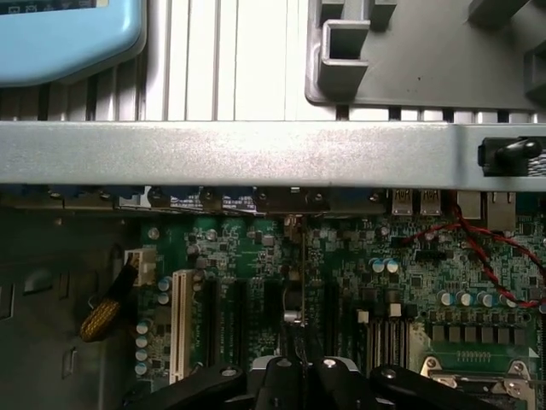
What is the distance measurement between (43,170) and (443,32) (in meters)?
0.274

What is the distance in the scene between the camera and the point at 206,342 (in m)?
0.232

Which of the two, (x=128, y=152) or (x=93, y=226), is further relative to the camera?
(x=93, y=226)

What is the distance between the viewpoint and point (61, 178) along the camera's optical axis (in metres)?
0.087

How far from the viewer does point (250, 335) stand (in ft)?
0.759

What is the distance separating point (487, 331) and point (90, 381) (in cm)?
24.9

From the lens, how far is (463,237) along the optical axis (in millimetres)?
226

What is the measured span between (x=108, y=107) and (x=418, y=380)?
0.271 metres

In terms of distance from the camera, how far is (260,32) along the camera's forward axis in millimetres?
260

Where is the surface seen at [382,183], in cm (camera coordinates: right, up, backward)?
(2.7, 0.6, -8.2)

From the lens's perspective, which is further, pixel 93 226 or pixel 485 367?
pixel 485 367

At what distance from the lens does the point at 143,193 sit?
12.5cm

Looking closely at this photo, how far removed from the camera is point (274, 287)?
0.754ft

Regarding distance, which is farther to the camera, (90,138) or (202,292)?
(202,292)

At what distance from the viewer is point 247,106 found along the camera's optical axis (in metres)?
0.257

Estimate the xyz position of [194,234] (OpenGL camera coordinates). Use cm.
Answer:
(-5.4, -1.8, -23.6)

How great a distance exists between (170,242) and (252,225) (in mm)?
59
